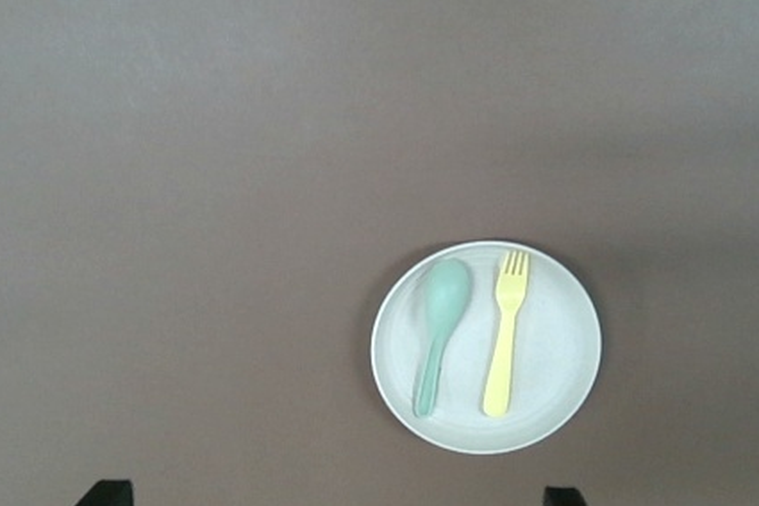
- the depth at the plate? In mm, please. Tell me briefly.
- 624 mm from the camera.
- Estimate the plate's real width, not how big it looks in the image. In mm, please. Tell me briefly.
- Around 205 mm across.
